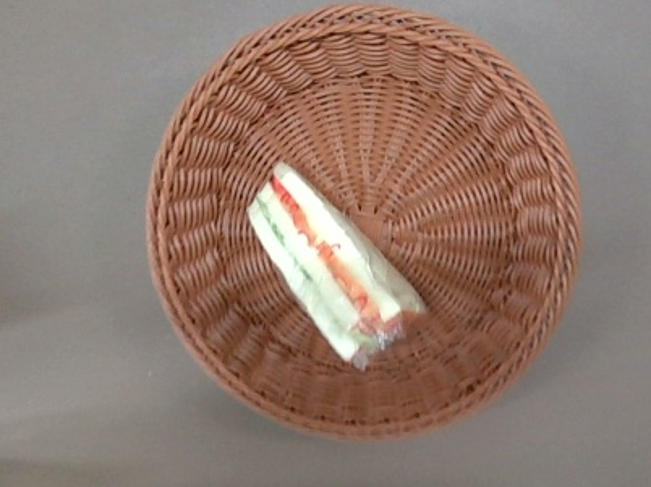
To reach the basket located at [517, 188], which vertical direction in the picture must the sandwich located at [334, 266] travel?
up
The basket located at [517, 188] is fixed in place; which horizontal direction should the sandwich located at [334, 266] be shifted to reach it?
right
Would the robot find the basket located at [517, 188] too wide for its fingers, which open to 400 mm? Reply YES or NO.
NO
